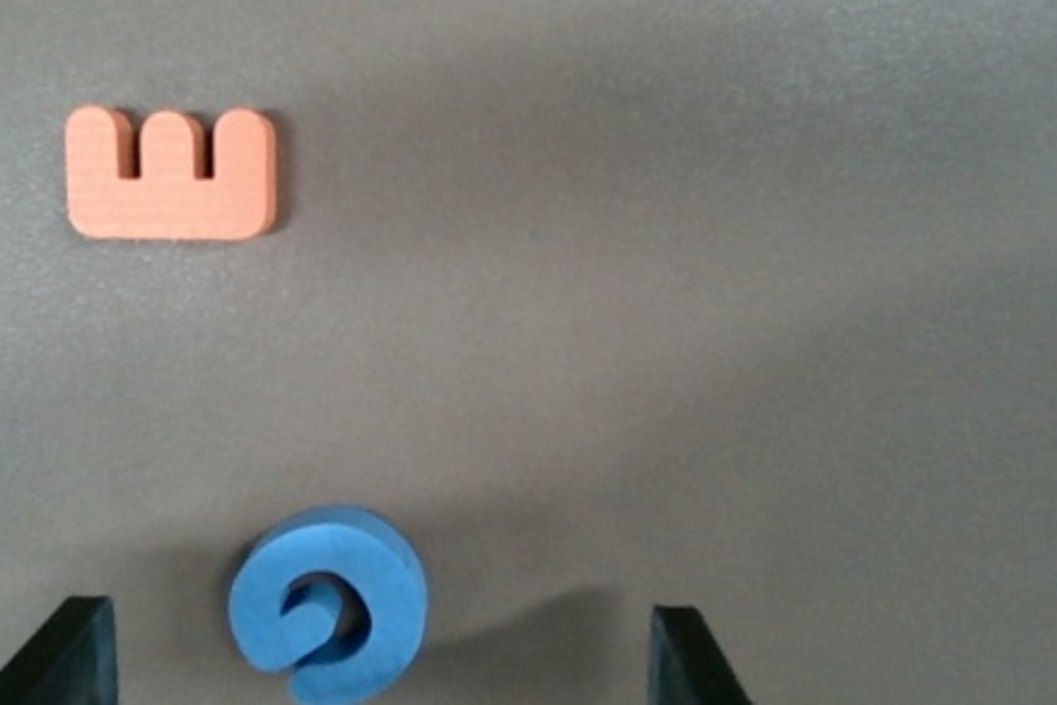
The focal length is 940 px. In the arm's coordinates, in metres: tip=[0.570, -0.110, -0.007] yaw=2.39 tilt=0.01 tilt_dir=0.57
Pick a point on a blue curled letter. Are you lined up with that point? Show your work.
Blue curled letter: pixel (285, 599)
Where the gripper would land: (383, 651)
Offset right in the picture ≈ -0.016 m
Offset up in the picture ≈ 0.011 m
Picture right, in the arm's axes = (cos(yaw), sin(yaw)) = (cos(2.39), sin(2.39)) = (-0.731, 0.683)
Picture up, in the arm's axes = (-sin(yaw), cos(yaw)) = (-0.683, -0.731)
Move = offset right · picture right + offset up · picture up = -0.016 · (-0.731, 0.683) + 0.011 · (-0.683, -0.731) = (0.004, -0.019) m
Goal = tip + move = (0.570, -0.110) + (0.004, -0.019) = (0.574, -0.129) m
Length of the move = √(0.004² + (-0.019)²) = 0.019 m
Lined up (within 0.02 m)? 0.019 < 0.02, so yes
